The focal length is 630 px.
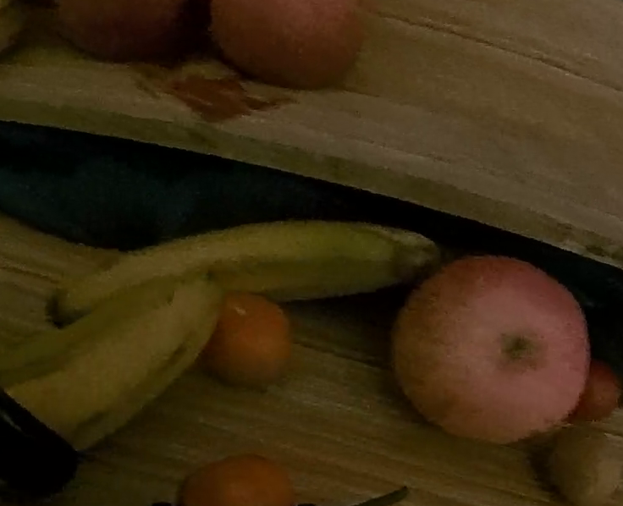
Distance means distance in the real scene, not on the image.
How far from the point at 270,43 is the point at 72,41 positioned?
90 mm

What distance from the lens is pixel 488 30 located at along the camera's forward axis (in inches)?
10.98

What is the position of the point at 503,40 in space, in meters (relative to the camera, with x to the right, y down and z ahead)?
(0.091, -0.103, 0.280)

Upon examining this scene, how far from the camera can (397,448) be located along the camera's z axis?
0.679 ft

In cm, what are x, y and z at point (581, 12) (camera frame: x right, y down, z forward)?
(12.7, -11.7, 26.4)

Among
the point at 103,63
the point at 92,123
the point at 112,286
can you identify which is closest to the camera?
the point at 112,286

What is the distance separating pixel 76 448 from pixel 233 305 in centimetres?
7.4

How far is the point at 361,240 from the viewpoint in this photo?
0.213m

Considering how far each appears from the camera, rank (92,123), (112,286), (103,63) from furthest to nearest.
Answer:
(103,63)
(92,123)
(112,286)

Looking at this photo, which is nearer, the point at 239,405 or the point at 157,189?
the point at 239,405

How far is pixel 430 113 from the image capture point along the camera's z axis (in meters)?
0.258

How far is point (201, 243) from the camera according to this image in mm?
226

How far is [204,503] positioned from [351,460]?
80mm

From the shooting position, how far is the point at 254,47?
24.1 centimetres

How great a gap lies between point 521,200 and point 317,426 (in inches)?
4.26

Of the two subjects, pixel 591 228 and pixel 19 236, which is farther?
pixel 19 236

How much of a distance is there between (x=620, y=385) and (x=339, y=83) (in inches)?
6.72

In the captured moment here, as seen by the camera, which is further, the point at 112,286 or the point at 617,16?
the point at 617,16

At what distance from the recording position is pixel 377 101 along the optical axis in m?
0.259

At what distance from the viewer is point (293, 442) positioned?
0.663 ft

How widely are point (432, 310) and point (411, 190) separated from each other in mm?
49

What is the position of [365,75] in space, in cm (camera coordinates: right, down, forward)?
(2.5, -7.9, 27.5)

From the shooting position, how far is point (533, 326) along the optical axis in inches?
7.30
